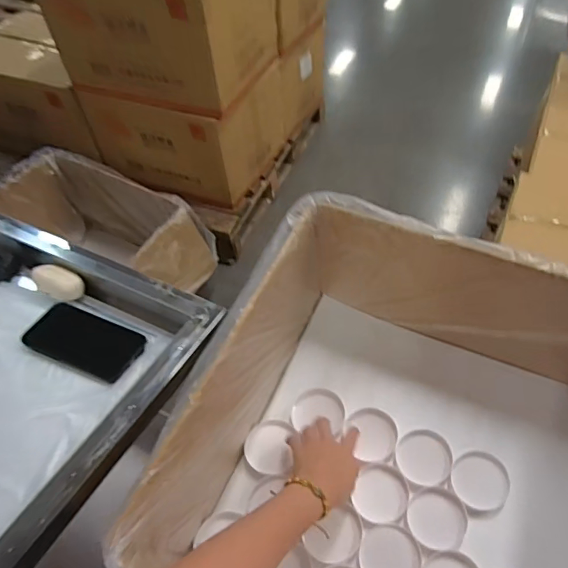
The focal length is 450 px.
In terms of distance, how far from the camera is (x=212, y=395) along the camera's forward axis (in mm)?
483

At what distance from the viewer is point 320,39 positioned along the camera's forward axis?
2.091m

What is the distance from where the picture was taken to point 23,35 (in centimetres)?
203.8

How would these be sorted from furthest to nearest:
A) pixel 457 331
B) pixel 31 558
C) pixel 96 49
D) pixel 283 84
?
pixel 283 84 → pixel 96 49 → pixel 457 331 → pixel 31 558

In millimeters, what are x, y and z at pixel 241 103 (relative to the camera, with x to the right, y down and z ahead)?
(-123, -570, 1587)

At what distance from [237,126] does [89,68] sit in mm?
464

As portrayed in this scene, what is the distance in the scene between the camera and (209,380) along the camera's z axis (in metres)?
0.473

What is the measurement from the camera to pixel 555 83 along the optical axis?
173.4cm

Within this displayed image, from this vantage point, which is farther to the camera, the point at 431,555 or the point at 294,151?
the point at 294,151

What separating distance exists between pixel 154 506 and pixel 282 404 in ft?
0.926

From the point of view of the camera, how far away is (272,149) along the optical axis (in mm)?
1930

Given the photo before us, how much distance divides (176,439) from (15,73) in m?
1.736

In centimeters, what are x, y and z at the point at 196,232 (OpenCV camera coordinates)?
(-25.5, -14.5, 145.8)

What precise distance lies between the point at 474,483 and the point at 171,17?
1.331 meters

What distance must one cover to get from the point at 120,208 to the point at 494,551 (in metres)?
1.547

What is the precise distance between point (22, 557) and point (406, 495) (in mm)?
429

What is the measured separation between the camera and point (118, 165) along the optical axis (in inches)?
72.56

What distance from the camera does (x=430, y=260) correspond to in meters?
0.570

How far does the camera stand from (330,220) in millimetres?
591

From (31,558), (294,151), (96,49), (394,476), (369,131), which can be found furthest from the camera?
(369,131)

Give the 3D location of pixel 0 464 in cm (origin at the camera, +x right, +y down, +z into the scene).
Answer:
(-30.6, 20.1, 51.2)

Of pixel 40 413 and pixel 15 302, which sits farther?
pixel 15 302
